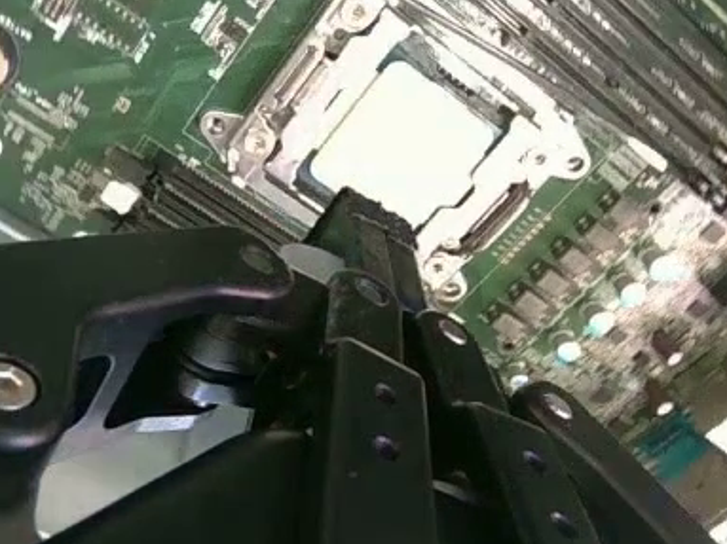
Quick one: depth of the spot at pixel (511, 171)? Depth: 234 mm.
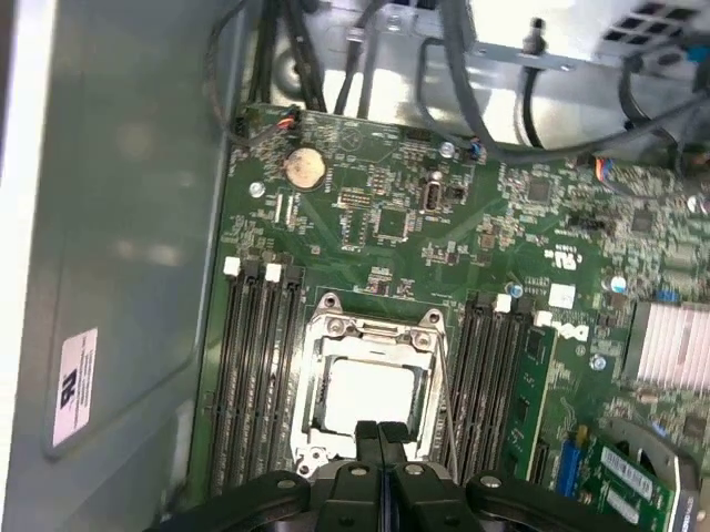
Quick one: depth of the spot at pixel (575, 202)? Depth: 235 mm.
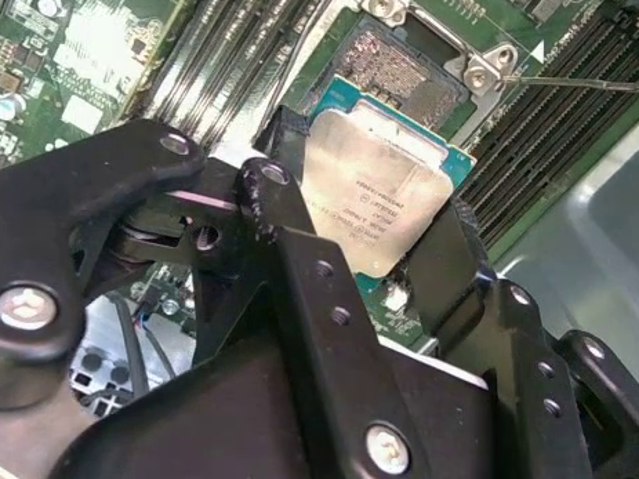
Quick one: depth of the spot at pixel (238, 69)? Depth: 208 mm.
